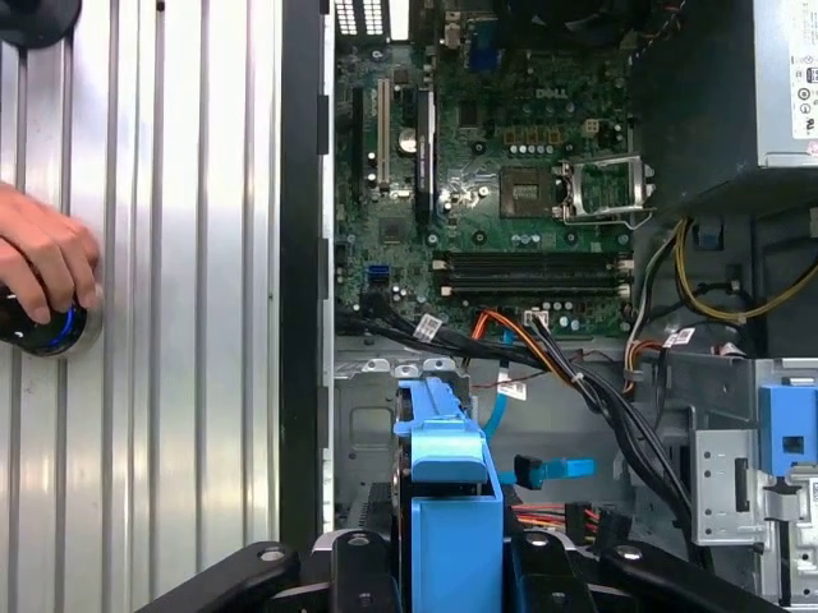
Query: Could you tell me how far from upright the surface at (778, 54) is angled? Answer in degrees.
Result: Approximately 89°.
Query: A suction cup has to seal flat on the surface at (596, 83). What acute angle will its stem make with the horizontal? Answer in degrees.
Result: Approximately 88°.
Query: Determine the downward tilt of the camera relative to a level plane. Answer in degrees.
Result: Approximately 87°.
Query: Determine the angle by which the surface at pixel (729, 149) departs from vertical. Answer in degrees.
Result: Approximately 1°.
